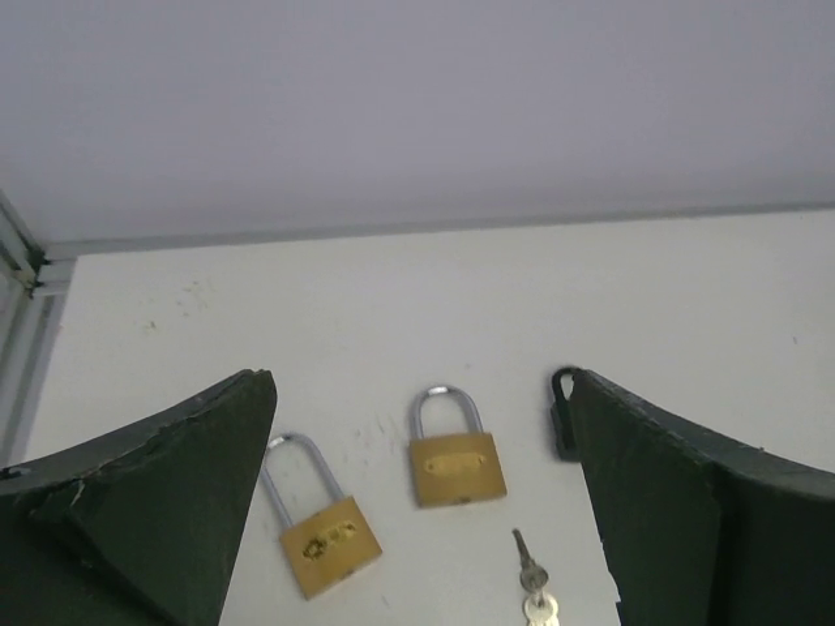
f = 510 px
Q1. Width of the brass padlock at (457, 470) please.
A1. 6.5 cm.

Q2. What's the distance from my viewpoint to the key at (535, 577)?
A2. 35.7 cm.

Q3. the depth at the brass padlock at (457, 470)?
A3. 38.4 cm.

